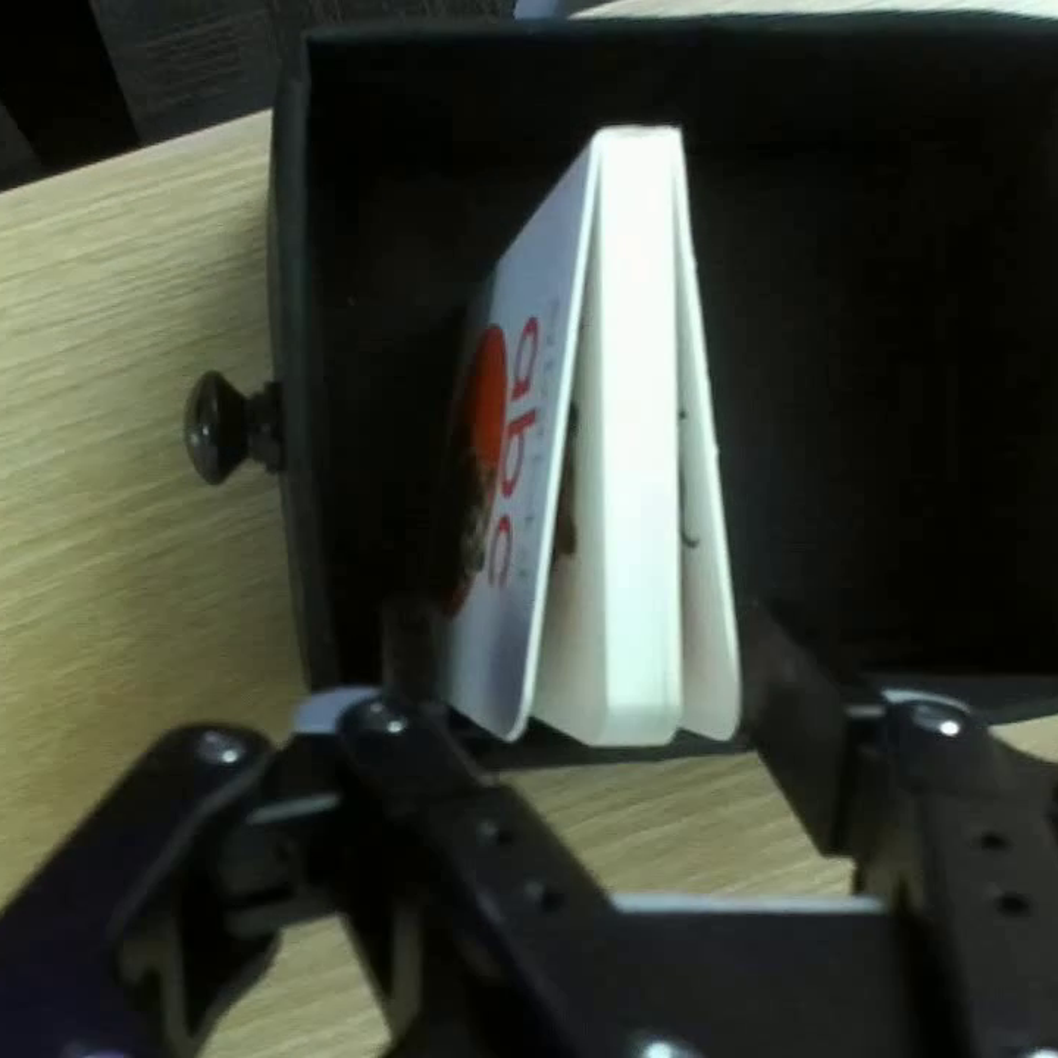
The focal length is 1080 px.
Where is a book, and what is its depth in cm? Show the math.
Position in the image: (585, 637)
Endpoints: (587, 146), (587, 742)
Size in pixels = 742 − 146 = 596 px
Real size ≈ 8.8 cm
Distance from the camera = focal length × real size / size in pixels = 1080 × 8.8 / 596 = 15.9 cm
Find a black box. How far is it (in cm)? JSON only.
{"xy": [925, 269], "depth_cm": 26.8}
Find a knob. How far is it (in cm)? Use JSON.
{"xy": [232, 423], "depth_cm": 22.4}
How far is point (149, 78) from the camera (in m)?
1.044
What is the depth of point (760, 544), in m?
0.265
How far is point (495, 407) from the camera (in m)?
0.198
